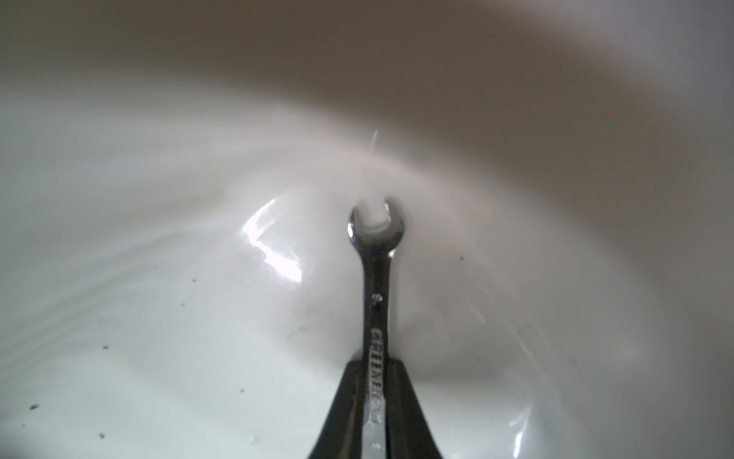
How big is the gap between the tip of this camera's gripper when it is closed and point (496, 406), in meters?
0.050

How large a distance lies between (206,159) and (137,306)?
0.053m

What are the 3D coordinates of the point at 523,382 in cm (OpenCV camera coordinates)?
(5.6, 5.1, 9.2)

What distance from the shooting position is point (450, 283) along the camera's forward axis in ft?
0.260

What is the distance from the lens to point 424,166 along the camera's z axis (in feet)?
0.222

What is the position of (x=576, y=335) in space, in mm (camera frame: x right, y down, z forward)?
(70, 33, 85)

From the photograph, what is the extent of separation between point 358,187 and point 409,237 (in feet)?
0.065

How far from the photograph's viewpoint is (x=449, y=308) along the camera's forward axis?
8.2 centimetres

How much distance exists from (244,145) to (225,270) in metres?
0.035

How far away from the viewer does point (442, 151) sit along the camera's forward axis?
0.218 ft

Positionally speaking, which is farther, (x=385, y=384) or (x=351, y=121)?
(x=385, y=384)

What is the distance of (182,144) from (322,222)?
1.53 inches

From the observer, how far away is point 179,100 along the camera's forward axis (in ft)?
0.199

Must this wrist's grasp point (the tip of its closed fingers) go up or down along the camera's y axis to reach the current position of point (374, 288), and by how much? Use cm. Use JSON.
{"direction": "up", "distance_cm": 3.3}

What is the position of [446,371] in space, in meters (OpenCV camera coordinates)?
(0.029, 0.047, 0.091)

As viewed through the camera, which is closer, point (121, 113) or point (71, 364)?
point (121, 113)

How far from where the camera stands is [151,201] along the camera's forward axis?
0.069 m

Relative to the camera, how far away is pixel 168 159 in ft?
0.214

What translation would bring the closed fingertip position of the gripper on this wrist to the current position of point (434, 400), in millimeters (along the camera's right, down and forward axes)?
(25, 9, 0)

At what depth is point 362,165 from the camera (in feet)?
0.221

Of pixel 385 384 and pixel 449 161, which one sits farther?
pixel 385 384

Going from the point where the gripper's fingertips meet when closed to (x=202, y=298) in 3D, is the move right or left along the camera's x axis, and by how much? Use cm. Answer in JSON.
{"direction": "left", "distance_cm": 5.2}

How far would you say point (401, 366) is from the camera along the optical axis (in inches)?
3.43

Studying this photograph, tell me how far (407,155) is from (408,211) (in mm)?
14
